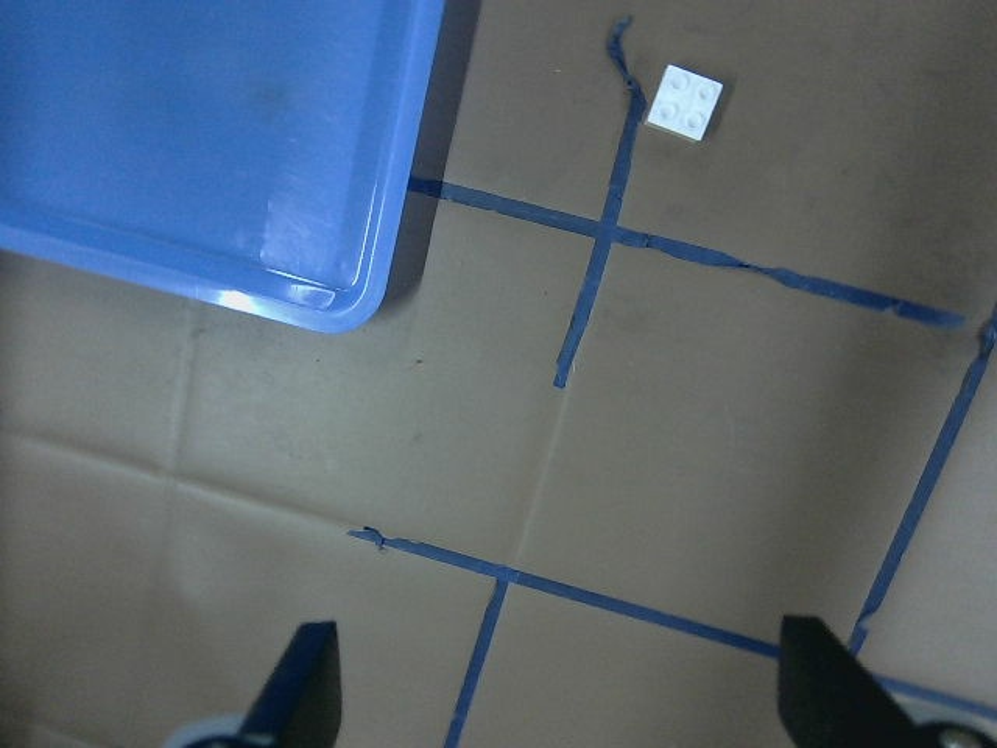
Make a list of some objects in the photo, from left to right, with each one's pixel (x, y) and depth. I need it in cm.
1. blue plastic tray: [254, 156]; 44.9 cm
2. white lego brick: [684, 103]; 40.0 cm

